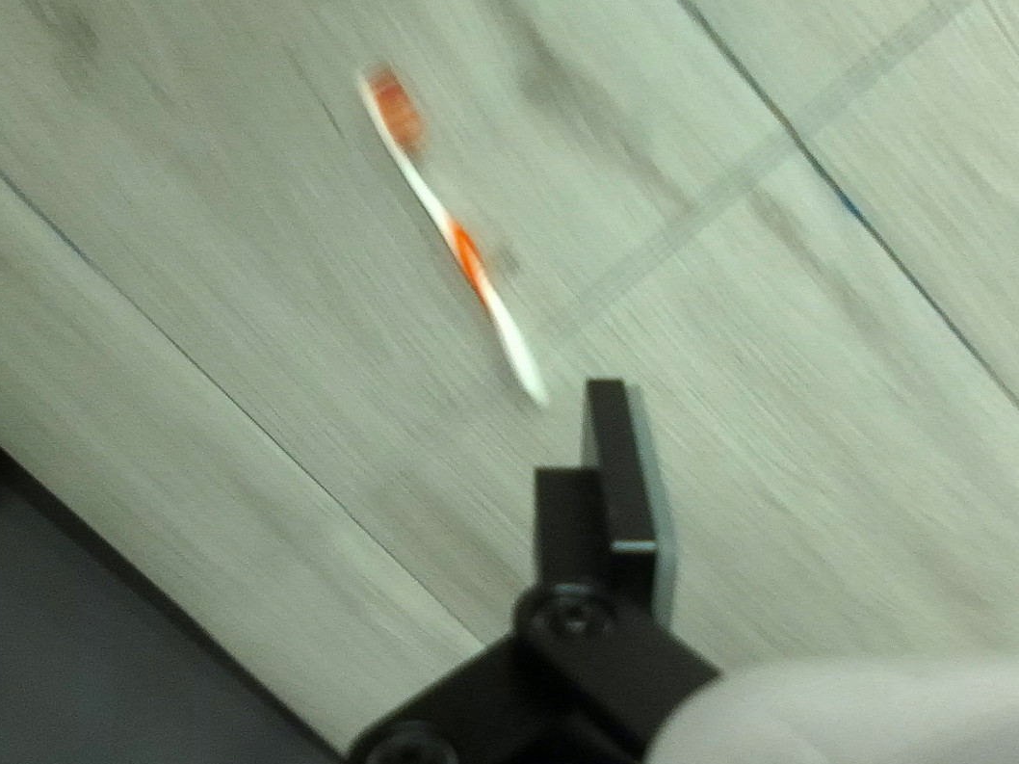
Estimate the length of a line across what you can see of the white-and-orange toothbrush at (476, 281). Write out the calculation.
Actual size: about 16.8 cm
Opposite edges: (372, 71), (539, 406)
Size in pixels = sqrt((539 - 372)^2 + (406 - 71)^2) = 374 px
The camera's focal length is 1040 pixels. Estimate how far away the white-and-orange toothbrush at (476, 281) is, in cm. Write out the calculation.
Depth = focal length * actual size / size in pixels = 1040 * 16.8 / 374 = 46.7 cm
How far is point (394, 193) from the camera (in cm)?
47.0
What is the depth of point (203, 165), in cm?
49.2
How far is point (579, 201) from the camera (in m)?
0.45
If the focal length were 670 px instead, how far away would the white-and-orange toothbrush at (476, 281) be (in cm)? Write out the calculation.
Depth = focal length * actual size / size in pixels = 670 * 16.8 / 374 = 30.1 cm
